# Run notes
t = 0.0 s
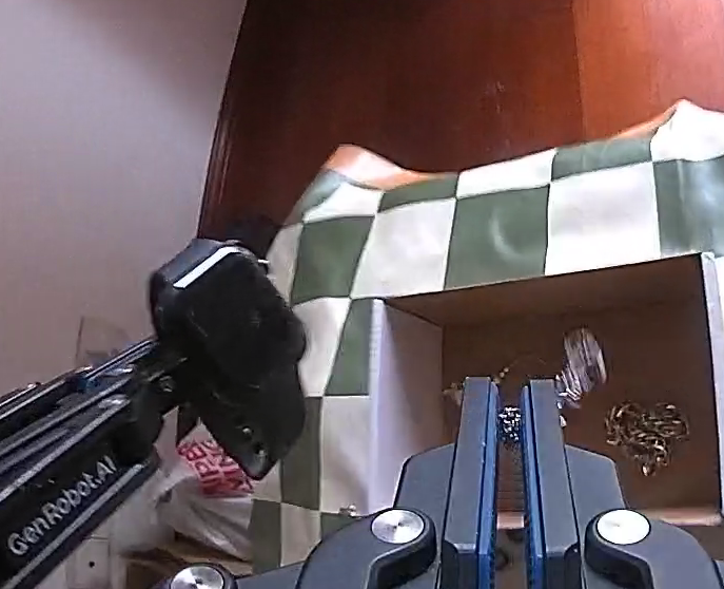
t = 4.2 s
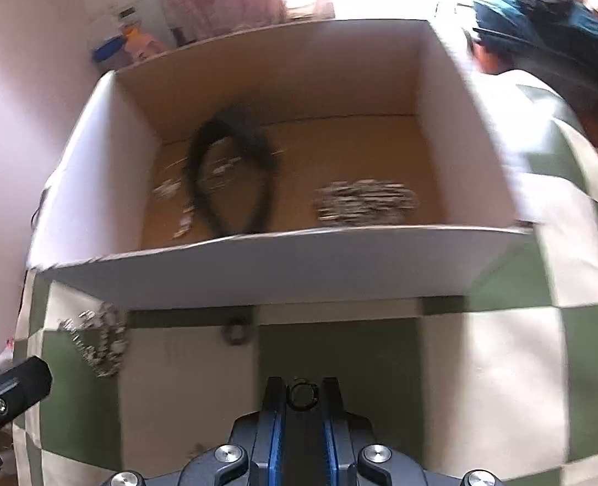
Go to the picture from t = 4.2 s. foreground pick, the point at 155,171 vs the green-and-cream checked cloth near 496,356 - The green-and-cream checked cloth near 496,356
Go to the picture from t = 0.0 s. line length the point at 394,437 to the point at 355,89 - 97.2 cm
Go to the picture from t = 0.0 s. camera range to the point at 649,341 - 32.9 cm
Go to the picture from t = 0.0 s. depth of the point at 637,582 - 6.9 cm
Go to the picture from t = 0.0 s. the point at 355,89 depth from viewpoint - 120.4 cm
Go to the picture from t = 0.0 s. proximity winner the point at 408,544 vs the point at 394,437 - The point at 408,544
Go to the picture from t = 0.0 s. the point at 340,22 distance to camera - 128.9 cm
